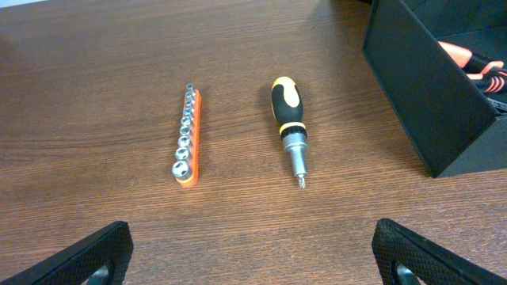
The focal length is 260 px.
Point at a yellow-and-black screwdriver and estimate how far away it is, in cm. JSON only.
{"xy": [286, 98], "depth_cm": 24.8}
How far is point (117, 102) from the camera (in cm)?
32.0
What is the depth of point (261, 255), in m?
0.20
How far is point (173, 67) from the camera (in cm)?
34.6
